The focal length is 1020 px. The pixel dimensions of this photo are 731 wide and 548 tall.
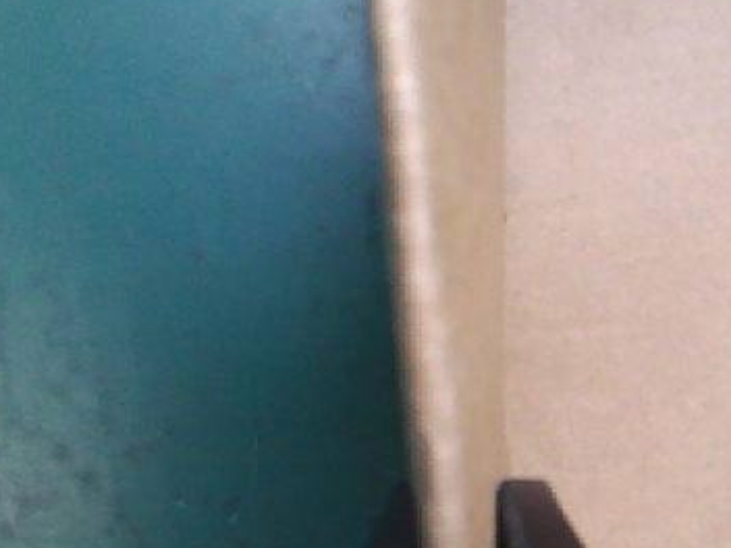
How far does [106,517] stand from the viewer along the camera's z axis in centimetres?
19.6

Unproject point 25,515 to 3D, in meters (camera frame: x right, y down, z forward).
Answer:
(-0.062, 0.045, 0.197)

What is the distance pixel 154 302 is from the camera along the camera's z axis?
0.624 ft

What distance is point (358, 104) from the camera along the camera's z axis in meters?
0.18

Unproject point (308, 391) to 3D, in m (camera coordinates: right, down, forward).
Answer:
(-0.010, 0.022, 0.190)

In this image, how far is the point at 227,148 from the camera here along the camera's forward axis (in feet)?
0.61

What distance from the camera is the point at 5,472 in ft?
0.65

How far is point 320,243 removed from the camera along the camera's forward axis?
0.612 ft

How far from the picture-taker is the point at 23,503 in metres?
0.20

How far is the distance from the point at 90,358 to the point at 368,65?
7.3 centimetres

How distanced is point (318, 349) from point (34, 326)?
2.01 inches

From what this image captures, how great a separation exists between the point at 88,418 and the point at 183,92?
2.44 inches

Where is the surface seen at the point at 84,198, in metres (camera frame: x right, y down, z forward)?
(-0.050, -0.013, 0.189)

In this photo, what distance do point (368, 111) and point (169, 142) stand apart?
36 millimetres

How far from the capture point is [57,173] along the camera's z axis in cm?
18.9

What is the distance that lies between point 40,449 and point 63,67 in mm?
69

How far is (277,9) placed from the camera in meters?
0.18
